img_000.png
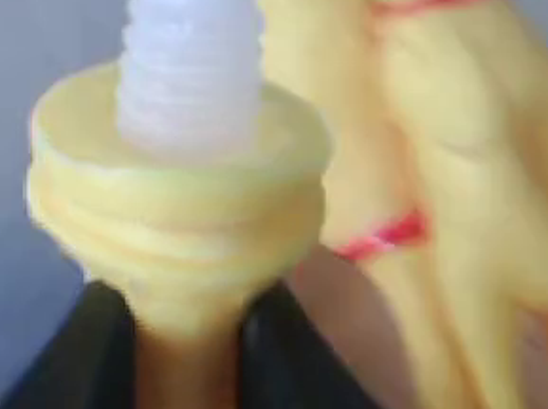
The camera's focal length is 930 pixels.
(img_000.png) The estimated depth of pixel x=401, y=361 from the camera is 38 cm.
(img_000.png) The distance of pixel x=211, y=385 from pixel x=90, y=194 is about 3 cm.
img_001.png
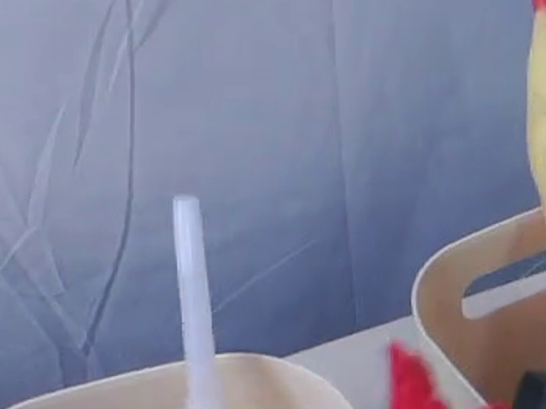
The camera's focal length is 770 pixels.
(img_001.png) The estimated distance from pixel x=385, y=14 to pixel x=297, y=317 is 29 cm.
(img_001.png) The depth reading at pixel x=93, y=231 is 59 cm.
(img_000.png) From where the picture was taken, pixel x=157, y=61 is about 10 cm away.
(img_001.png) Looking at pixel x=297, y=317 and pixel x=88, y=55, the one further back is pixel x=297, y=317.
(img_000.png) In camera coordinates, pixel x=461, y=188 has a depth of 34 cm.
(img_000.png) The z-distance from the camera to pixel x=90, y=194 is 10 cm.
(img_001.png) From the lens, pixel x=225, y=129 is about 57 cm away.
